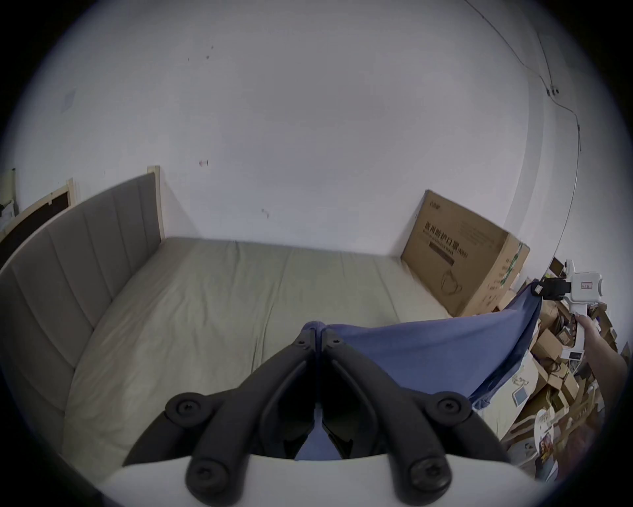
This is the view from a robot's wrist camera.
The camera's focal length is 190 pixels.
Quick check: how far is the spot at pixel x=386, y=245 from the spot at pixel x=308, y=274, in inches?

About 24 in.

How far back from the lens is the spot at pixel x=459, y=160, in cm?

About 92 cm.

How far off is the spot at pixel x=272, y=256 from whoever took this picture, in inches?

About 35 in.

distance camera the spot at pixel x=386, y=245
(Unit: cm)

About 117 cm.

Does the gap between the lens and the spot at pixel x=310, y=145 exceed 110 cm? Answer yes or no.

No.

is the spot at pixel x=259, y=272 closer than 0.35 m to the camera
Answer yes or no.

No.

